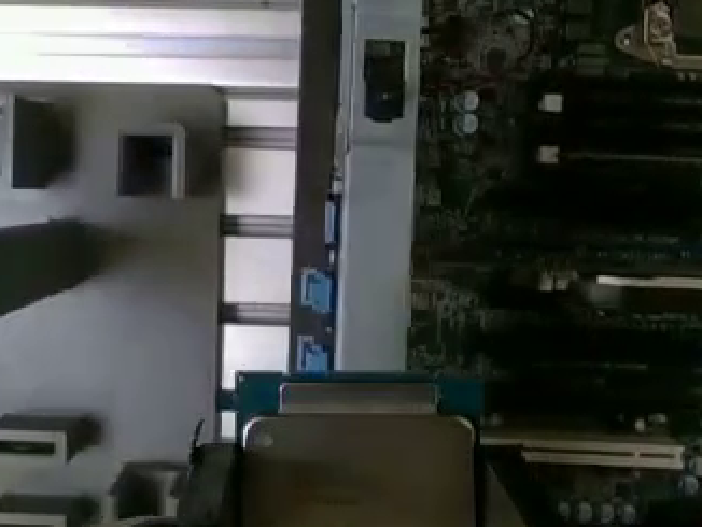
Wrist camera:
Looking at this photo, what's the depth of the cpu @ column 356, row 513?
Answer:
0.160 m, roughly.
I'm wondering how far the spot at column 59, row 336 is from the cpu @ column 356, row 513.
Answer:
roughly 0.253 m
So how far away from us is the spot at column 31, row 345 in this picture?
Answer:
0.375 m, roughly.
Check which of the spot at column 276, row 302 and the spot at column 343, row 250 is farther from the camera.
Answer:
The spot at column 276, row 302 is farther.
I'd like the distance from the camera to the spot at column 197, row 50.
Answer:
That's 0.371 m.
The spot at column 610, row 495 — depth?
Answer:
Roughly 0.368 m.
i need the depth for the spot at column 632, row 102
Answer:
0.355 m from the camera.
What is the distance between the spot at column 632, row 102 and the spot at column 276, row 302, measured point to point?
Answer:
roughly 0.173 m
